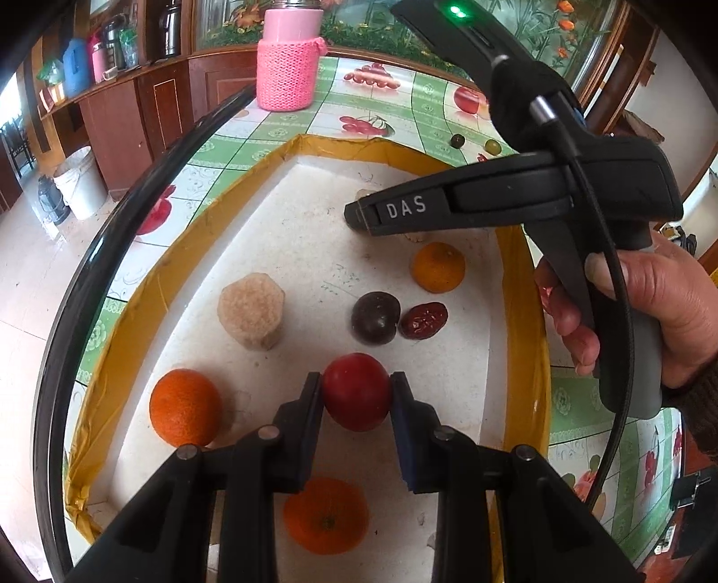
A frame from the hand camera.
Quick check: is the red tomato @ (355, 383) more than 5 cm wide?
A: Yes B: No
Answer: B: No
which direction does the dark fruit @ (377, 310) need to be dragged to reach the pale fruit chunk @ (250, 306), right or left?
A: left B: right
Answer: A: left
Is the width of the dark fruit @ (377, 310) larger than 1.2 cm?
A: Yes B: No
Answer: A: Yes
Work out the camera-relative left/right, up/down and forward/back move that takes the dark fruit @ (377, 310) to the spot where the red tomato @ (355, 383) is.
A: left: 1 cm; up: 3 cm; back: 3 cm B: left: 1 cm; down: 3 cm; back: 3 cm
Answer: B: left: 1 cm; down: 3 cm; back: 3 cm
